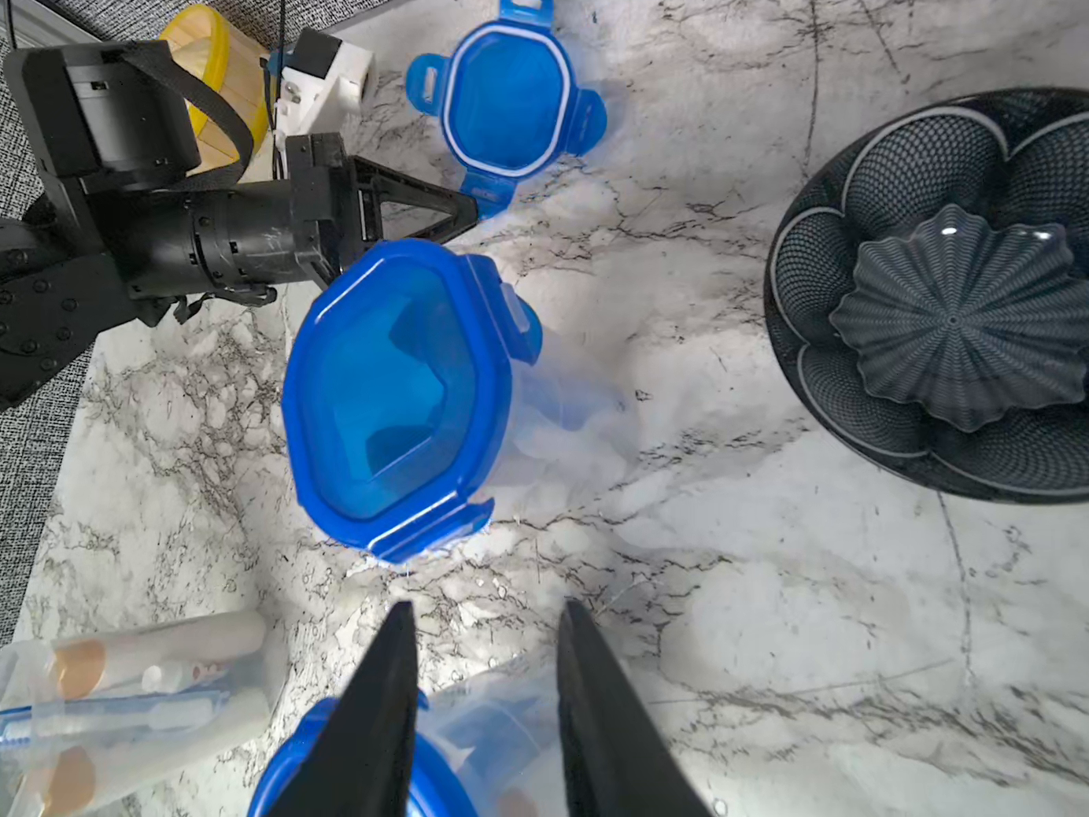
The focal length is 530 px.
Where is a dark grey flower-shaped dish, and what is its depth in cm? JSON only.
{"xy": [1013, 284], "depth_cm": 18.3}
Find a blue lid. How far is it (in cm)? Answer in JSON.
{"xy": [415, 334], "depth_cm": 16.9}
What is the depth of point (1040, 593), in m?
0.17
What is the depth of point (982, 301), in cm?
18.8
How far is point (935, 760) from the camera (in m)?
0.18
